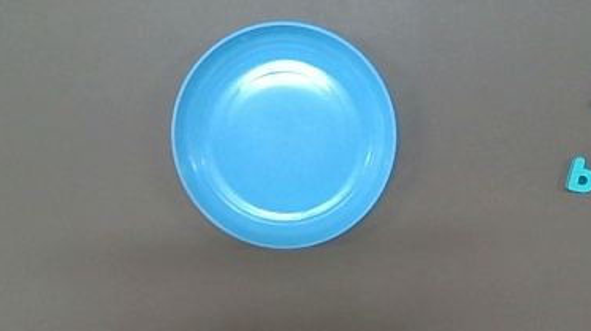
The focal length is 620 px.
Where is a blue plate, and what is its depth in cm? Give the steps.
Location: (285, 133)
Edge pixels: (283, 22), (283, 249)
Size in the image = 249 - 22 = 227 px
True size ≈ 19.8 cm
Depth = focal length × true size / size in the image = 620 × 19.8 / 227 = 54.1 cm
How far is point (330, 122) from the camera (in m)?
0.55
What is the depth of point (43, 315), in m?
0.60
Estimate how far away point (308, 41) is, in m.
0.53
